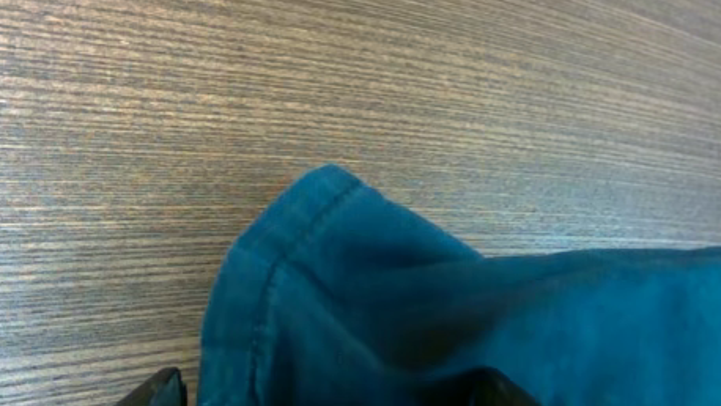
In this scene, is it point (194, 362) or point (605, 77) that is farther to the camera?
point (605, 77)

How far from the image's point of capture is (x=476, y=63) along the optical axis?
0.643 ft

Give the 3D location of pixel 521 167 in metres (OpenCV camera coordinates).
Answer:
(0.060, -0.013, 0.194)

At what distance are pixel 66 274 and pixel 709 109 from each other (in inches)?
11.53

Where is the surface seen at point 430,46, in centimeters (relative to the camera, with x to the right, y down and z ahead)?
(2.5, -5.7, 18.7)

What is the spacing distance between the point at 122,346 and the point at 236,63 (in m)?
0.085

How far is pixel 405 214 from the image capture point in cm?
16.0

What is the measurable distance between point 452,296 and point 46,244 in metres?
0.106

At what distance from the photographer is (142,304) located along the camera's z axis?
0.402 feet

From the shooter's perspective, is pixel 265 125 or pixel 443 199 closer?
pixel 265 125

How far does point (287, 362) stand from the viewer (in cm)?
12.3

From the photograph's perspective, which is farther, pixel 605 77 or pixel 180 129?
pixel 605 77

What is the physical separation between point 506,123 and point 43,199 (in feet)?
0.508

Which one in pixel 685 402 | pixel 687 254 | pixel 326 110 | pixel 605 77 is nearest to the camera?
pixel 326 110

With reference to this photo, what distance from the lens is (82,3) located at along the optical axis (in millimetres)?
133

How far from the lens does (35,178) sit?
11.8 cm

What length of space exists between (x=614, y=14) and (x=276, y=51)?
0.175 meters

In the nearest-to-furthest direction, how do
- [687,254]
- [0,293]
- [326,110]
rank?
[0,293], [326,110], [687,254]

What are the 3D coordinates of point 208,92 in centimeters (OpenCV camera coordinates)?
(-4.3, -3.2, 14.4)

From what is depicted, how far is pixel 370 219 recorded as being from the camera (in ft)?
0.494

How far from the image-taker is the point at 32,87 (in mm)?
123

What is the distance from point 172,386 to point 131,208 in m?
0.058

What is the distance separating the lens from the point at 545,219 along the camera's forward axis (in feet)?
0.633
